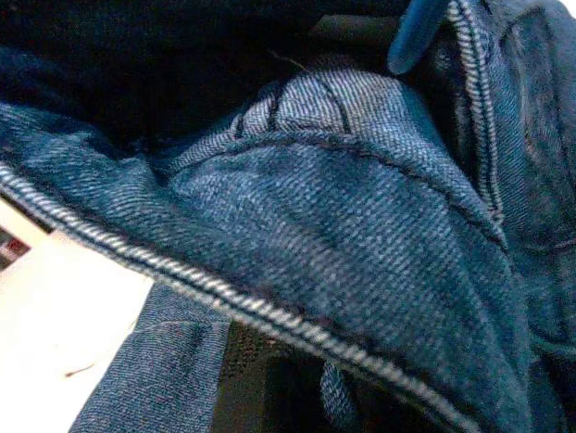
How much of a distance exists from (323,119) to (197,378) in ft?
0.237

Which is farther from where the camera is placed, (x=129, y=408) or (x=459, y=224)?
(x=129, y=408)

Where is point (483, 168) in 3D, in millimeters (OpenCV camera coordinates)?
(38, -9, 73)

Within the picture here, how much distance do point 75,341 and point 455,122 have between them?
0.382 meters

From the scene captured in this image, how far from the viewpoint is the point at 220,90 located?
0.077m

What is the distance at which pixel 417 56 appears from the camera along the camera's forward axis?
0.210ft

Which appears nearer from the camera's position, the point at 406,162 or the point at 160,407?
the point at 406,162

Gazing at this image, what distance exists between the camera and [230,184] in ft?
0.209

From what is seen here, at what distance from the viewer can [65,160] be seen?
5.9 cm

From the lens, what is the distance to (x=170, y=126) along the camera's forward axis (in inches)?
3.15

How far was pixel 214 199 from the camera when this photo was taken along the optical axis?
0.207 ft

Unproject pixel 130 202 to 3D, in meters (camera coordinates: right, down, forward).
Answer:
(-0.025, -0.002, 0.059)

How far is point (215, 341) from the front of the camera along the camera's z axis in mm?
100

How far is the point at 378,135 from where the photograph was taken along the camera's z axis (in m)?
0.062

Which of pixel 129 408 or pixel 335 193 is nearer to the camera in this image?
pixel 335 193

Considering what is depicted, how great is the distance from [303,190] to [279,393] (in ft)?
0.108

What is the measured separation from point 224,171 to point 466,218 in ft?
0.136

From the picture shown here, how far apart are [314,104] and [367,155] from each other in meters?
0.014

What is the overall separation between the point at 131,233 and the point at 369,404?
0.046 m

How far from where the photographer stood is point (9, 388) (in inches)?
15.24

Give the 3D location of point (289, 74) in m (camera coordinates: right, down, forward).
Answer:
(0.000, -0.028, 0.073)
